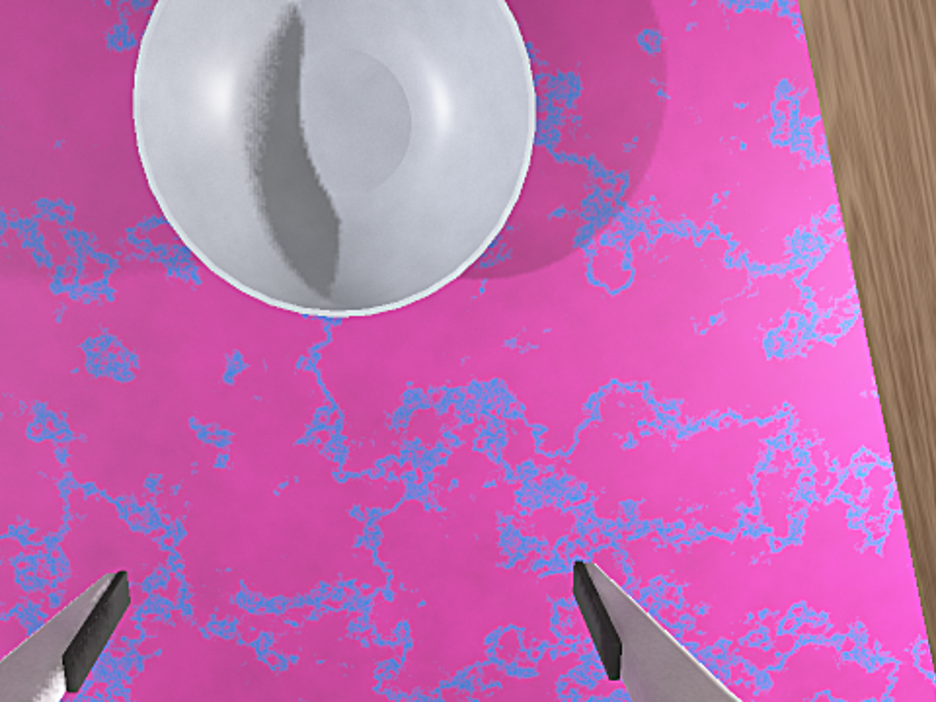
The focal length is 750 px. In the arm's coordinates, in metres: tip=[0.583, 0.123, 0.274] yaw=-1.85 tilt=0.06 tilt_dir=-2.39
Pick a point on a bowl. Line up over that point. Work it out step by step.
Bowl: at (334, 141)
Where the gripper would land: (352, 304)
Offset right in the image: about -0.005 m
Offset up in the image: about 0.088 m
Image right, in the arm's axes = (cos(yaw), sin(yaw)) = (cos(-1.85), sin(-1.85)) = (-0.276, -0.961)
Image up, in the arm's axes = (-sin(yaw), cos(yaw)) = (0.961, -0.276)
Move = offset right * image right + offset up * image up = -0.005 * (-0.276, -0.961) + 0.088 * (0.961, -0.276) = (0.086, -0.019) m
New position = tip + move = (0.583, 0.123) + (0.086, -0.019) = (0.669, 0.104) m
Distance to move = sqrt(0.086^2 + (-0.019)^2) = 0.088 m
Already lined up (within 0.02 m)? 0.088 >= 0.02, so no
